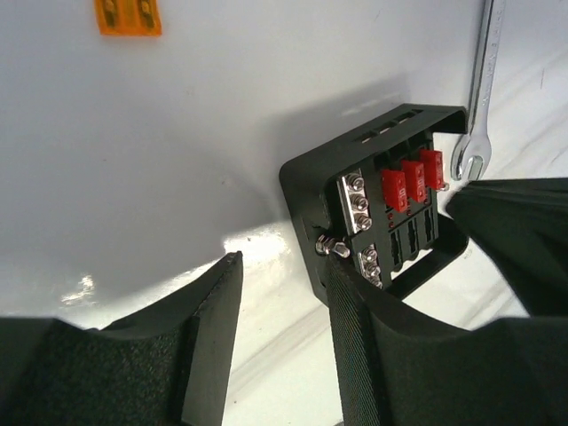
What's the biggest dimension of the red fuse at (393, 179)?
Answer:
~1.9cm
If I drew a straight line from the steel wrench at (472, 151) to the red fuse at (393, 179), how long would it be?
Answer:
~10.3cm
